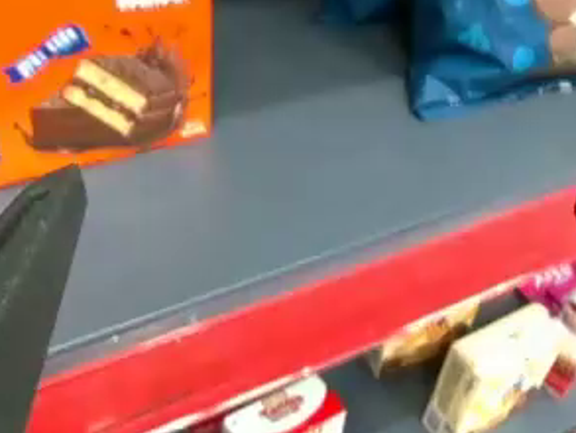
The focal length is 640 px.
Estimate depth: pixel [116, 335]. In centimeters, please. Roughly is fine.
26
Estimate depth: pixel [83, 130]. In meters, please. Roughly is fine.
0.33
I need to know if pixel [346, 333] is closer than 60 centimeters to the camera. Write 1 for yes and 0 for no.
1
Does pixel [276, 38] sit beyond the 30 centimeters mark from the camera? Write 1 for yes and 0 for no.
1
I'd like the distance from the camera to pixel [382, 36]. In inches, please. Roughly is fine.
20
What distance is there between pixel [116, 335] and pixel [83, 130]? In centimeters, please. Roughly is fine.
12
